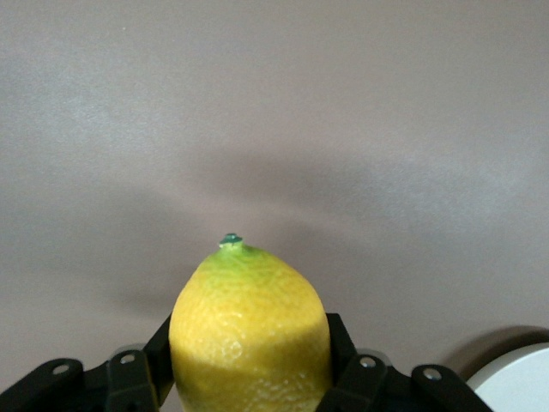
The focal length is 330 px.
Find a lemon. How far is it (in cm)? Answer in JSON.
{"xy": [250, 332], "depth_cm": 10.3}
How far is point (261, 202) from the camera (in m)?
0.23
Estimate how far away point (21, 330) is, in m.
0.22
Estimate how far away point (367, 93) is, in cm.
22.5
